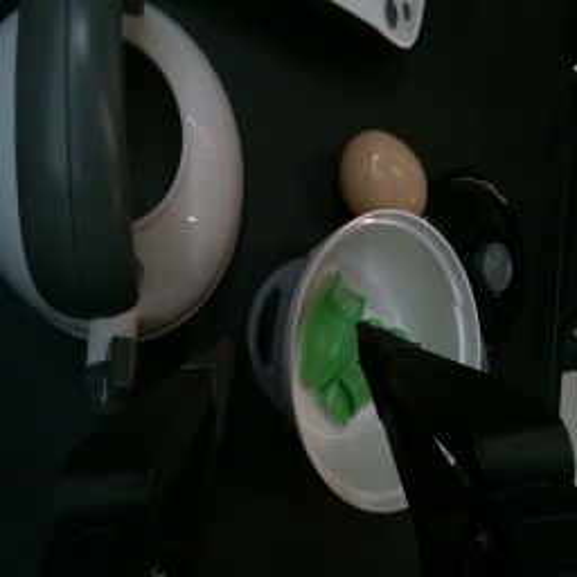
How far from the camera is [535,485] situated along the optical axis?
7.2cm

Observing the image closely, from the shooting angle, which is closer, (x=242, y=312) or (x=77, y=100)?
(x=77, y=100)

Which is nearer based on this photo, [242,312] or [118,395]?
[118,395]

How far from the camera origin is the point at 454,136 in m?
0.258

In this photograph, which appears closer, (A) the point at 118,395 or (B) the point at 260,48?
(A) the point at 118,395

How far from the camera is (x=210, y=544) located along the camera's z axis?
0.630 feet

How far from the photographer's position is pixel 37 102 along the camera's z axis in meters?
0.075

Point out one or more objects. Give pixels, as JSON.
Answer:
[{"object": "bowl", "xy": [433, 267]}]

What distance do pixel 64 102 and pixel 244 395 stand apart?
0.146 metres

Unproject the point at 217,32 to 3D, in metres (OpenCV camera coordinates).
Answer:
(-0.040, -0.109, 0.196)

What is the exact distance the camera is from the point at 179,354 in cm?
18.7

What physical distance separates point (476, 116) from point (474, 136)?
0.041 feet

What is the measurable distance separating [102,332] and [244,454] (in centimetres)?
9.9

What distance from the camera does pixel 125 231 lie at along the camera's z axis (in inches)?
3.41

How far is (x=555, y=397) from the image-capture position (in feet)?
0.964

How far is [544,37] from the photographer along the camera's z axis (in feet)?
0.976

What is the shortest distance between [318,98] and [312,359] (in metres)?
0.122

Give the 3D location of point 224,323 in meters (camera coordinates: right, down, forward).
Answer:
(-0.036, 0.013, 0.196)
